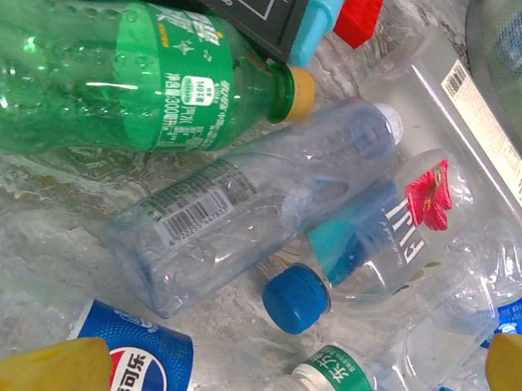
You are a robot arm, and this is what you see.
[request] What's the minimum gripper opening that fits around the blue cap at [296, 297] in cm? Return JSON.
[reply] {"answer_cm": 3.2}
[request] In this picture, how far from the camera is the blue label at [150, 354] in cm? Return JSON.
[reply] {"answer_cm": 13.3}
